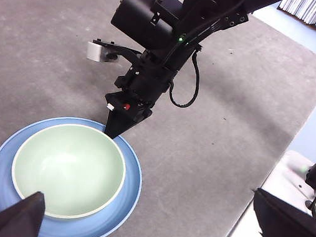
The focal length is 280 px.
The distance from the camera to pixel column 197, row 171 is 47.3cm.
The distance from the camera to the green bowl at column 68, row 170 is 40.8cm.
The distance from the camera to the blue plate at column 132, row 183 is 40.7cm.
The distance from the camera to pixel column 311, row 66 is 83.7cm.
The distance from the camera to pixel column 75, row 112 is 49.2cm.
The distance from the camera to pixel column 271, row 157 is 54.0cm.
